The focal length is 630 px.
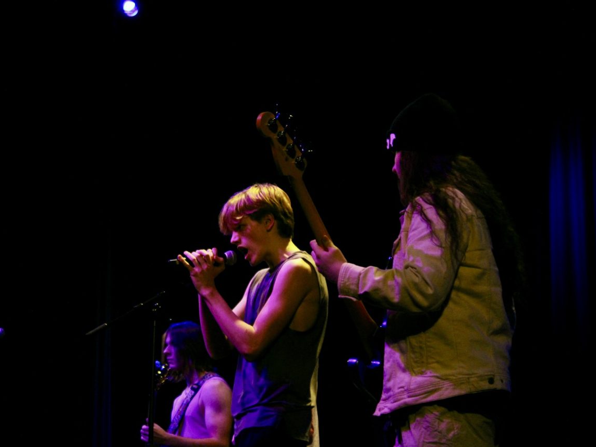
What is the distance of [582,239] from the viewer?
431 cm

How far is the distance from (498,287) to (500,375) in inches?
10.9

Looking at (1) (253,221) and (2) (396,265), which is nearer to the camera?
(2) (396,265)

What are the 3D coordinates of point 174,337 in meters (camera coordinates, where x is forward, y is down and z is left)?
(4.46, 0.81, 0.88)

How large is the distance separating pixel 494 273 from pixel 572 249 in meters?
2.66

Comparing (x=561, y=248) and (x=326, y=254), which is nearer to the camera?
(x=326, y=254)

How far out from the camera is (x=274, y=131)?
2783 millimetres

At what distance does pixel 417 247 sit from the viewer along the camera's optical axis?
1.92m

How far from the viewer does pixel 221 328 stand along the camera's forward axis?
8.73 ft

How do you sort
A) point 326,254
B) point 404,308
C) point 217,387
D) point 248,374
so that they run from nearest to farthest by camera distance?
point 404,308 < point 326,254 < point 248,374 < point 217,387

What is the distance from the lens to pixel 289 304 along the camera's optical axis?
2.61m

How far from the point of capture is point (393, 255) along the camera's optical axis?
2140mm

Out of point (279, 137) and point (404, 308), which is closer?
point (404, 308)

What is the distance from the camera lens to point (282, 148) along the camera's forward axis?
276cm

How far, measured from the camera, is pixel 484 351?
6.17 ft

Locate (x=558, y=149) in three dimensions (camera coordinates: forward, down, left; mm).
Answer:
(4385, -514, -1818)

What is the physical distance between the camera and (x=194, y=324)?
182 inches

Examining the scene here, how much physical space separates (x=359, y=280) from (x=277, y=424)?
0.82 meters

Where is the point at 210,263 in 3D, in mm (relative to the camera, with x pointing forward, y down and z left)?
(2715, 172, 378)

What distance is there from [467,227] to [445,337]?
1.14 feet

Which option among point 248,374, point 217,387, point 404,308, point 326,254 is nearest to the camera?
point 404,308

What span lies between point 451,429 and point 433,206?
674mm

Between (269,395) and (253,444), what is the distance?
0.64 ft
